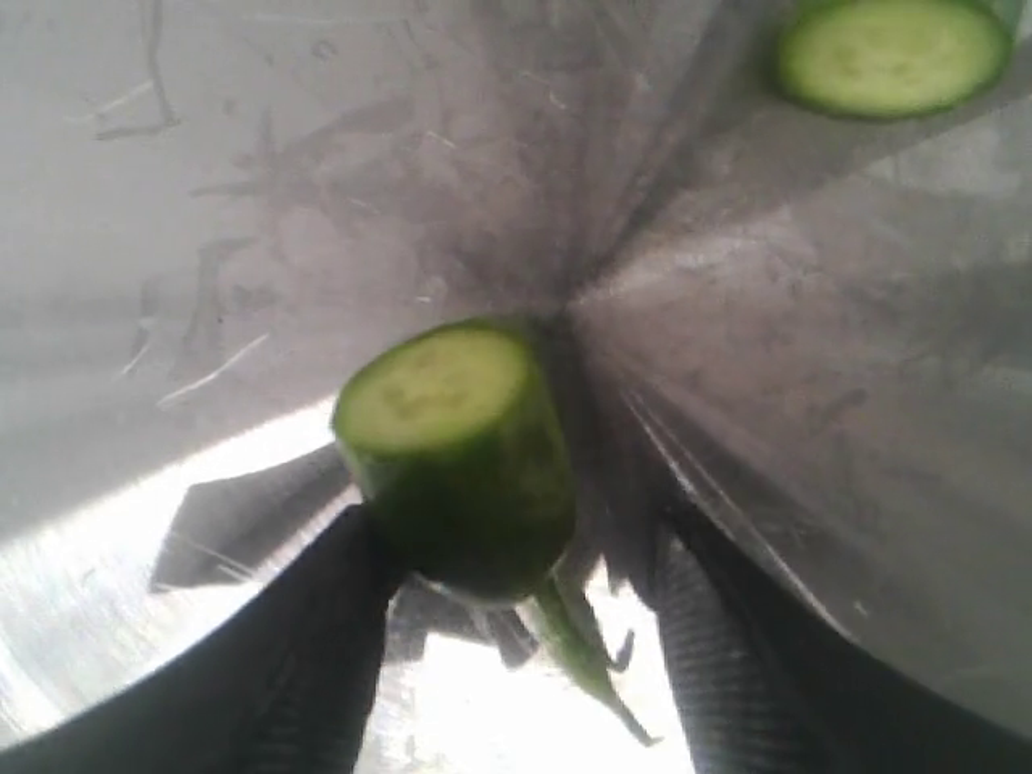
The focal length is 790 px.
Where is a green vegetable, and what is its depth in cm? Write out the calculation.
Position in the image: (460, 466)
Edge pixels: (410, 340), (525, 595)
Size in pixels = √((525 − 410)² + (595 − 340)²) = 280 px
Actual size ≈ 3.7 cm
Distance = focal length × actual size ÷ size in pixels = 790 × 3.7 ÷ 280 = 10.4 cm
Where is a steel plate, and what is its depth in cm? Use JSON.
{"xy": [241, 194], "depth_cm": 12.1}
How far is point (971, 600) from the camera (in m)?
0.121
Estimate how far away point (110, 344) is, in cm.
12.4
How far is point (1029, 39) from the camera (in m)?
0.115
